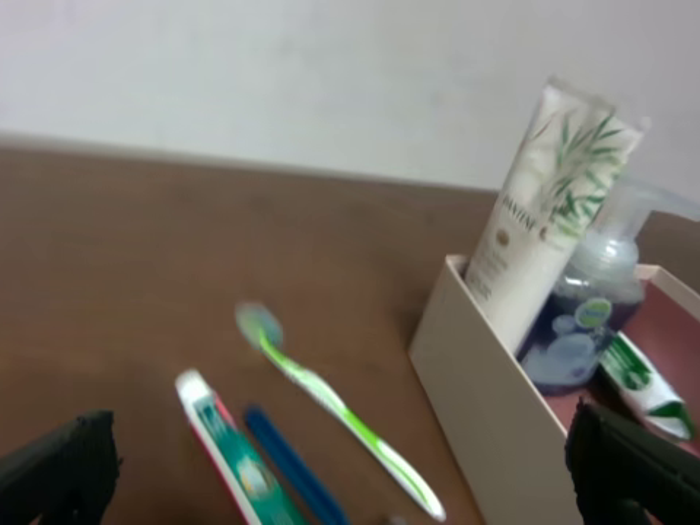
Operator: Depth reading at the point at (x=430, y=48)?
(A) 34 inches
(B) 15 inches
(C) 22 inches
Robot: C
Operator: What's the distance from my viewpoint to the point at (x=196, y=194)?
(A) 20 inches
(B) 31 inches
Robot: A
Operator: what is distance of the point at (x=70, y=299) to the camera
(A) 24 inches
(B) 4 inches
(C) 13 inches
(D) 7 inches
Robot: C
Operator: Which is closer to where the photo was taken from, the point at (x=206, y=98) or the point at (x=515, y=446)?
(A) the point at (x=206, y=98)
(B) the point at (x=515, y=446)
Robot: B
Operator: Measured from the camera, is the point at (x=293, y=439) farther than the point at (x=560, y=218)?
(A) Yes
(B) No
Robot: A
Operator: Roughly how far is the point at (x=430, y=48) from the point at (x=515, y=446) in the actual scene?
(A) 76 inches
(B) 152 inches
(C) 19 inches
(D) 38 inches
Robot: C
